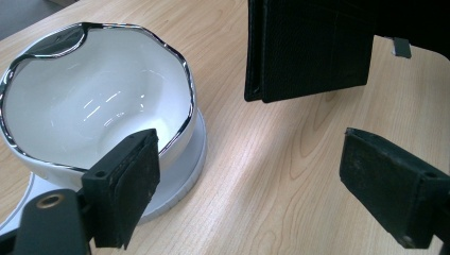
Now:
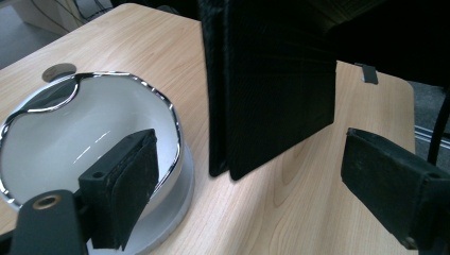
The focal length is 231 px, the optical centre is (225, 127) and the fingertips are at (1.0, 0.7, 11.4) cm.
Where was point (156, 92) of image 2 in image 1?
[168, 48]
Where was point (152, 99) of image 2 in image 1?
[164, 56]
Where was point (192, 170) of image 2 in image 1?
[204, 137]
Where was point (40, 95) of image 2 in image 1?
[45, 41]
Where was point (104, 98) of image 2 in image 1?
[115, 54]
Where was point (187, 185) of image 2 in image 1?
[198, 151]
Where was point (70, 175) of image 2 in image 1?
[80, 134]
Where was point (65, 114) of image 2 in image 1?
[73, 66]
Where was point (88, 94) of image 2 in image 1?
[97, 47]
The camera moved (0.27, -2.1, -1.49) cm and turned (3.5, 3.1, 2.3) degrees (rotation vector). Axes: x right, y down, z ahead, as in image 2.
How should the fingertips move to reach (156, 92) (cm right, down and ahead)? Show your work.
Match in image 1: (168, 48)
Lens distortion: small
Corrected for the turn = (168, 48) rotated by (-3.5, -3.1, -2.3) degrees = (153, 65)
Parallax in y = 65 - 92 = -27 px
Pixels from centre = 65 - 127 = -62 px
Depth = (focal length · move down - pixels from centre · move ahead) / parallax = (231 · (-2.1) - (-62) · (-1.49)) / (-27) = (-485.1 - 92.38) / (-27) = -577.48 / (-27) = 21.4 cm
Right of the camera = (x - centre x) · depth / focal length = (156 - 225) · 21.4 / 231 = -6.4 cm
Down from the camera = (y - centre y) · depth / focal length = (92 - 127) · 21.4 / 231 = -3.2 cm
Offset = (right, down, depth) - fingertips = (-6.4, -3.2, 21.4) - (1.0, 0.7, 11.4) = (-7.4, -3.9, 10.0) cm
Is that point where the fingertips would close? no
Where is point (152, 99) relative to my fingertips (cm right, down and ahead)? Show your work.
Match in image 1: (164, 56)
Lens distortion: small
Corrected for the turn = (164, 56) rotated by (-3.5, -3.1, -2.3) degrees = (149, 73)
Parallax in y = 73 - 99 = -26 px
Pixels from centre = 73 - 127 = -54 px
Depth = (focal length · move down - pixels from centre · move ahead) / parallax = (231 · (-2.1) - (-54) · (-1.49)) / (-26) = (-485.1 - 80.46) / (-26) = -565.56 / (-26) = 21.8 cm
Right of the camera = (x - centre x) · depth / focal length = (152 - 225) · 21.8 / 231 = -6.9 cm
Down from the camera = (y - centre y) · depth / focal length = (99 - 127) · 21.8 / 231 = -2.6 cm
Offset = (right, down, depth) - fingertips = (-6.9, -2.6, 21.8) - (1.0, 0.7, 11.4) = (-7.9, -3.3, 10.4) cm
Is that point where the fingertips would close? no
